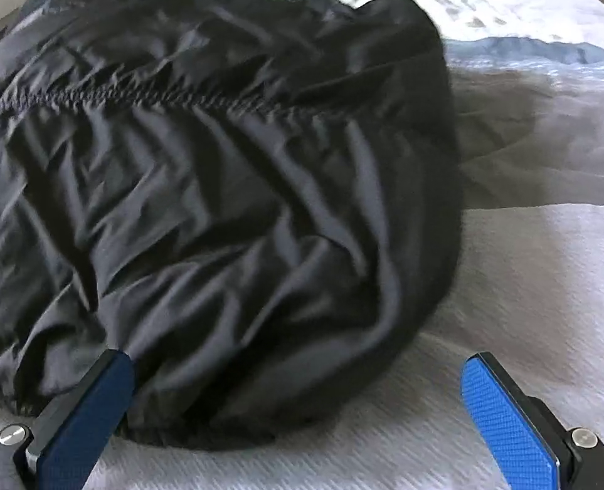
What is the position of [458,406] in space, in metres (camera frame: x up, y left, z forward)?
(-0.075, -0.073, 0.158)

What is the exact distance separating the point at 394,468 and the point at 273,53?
0.695 feet

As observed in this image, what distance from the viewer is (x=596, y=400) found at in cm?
14.1

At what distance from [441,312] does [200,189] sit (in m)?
0.131

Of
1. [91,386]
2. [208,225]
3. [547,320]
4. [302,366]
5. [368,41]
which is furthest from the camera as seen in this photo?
[368,41]

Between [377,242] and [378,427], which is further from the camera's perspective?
[378,427]

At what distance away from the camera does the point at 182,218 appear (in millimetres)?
139

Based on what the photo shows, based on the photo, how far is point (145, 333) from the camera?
121 millimetres

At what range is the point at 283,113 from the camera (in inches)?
6.62

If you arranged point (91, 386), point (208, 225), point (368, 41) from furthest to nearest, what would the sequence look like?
point (368, 41) > point (208, 225) > point (91, 386)

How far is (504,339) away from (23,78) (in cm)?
30.5

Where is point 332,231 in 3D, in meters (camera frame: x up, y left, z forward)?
(0.005, -0.011, 0.138)

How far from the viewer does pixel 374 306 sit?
12.4 centimetres

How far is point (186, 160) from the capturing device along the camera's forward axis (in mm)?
151

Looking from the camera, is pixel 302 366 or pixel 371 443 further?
pixel 371 443

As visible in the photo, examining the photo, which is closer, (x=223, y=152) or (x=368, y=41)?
(x=223, y=152)

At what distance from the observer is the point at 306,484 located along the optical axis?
0.494ft

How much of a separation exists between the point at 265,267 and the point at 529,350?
0.456ft

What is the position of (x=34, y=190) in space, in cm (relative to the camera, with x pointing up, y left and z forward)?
(2.5, 12.1, 14.3)

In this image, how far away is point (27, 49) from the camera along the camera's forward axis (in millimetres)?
183

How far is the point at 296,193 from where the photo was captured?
0.488 ft

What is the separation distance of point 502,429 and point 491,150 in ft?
0.718

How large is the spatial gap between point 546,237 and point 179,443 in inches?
8.80
